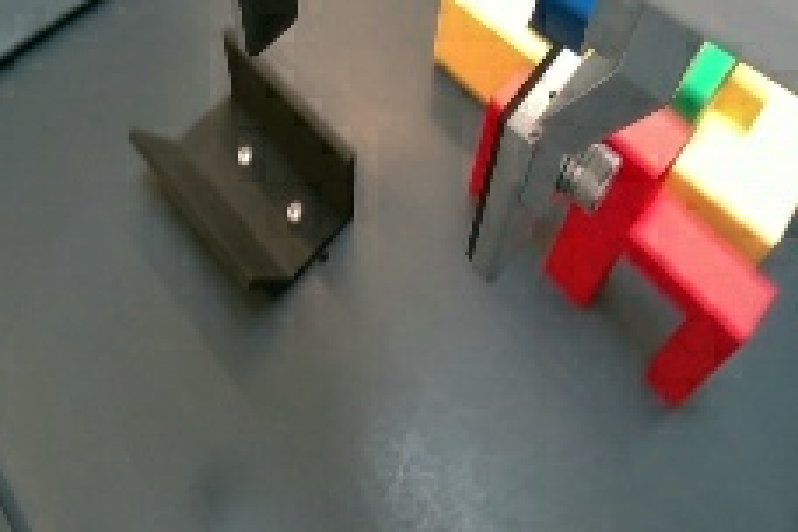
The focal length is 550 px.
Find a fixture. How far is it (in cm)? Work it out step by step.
Position in the image: (253, 176)
Endpoints: (205, 120), (324, 248)
Size in pixels = sqrt((324 - 205)^2 + (248 - 120)^2) = 175 px
Real size: about 11.9 cm
Distance = focal length * real size / size in pixels = 550 * 11.9 / 175 = 37.4 cm
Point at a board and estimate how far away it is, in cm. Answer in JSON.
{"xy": [393, 393], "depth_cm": 31.2}
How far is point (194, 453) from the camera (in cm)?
30.0
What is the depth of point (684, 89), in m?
0.301
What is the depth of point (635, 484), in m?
0.290
